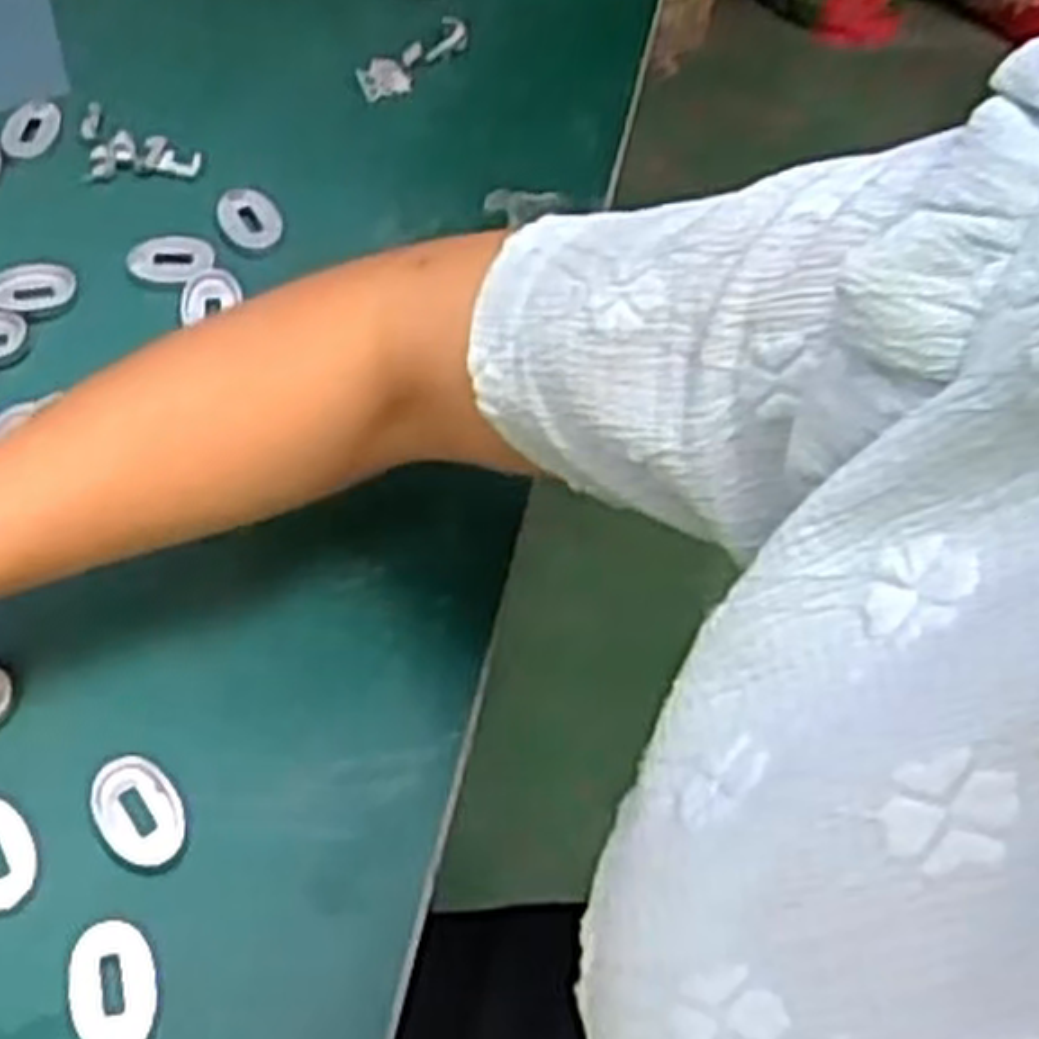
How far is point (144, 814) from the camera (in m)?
0.46
